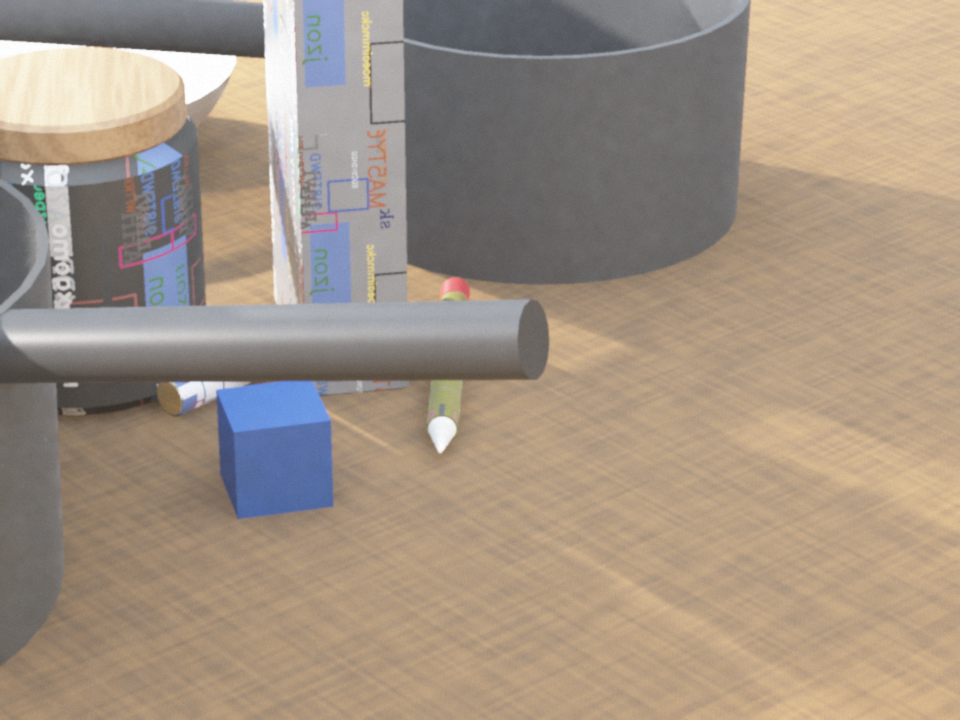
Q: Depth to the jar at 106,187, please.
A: About 99.0 centimetres.
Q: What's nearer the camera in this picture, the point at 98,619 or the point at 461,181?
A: The point at 98,619.
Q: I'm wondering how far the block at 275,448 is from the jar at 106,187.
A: About 11.3 centimetres.
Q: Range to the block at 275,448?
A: About 95.5 centimetres.
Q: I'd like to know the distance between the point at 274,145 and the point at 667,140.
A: About 15.7 centimetres.
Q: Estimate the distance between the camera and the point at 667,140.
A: About 112.0 centimetres.
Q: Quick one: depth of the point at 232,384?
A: About 104.0 centimetres.
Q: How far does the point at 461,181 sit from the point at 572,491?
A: About 18.4 centimetres.
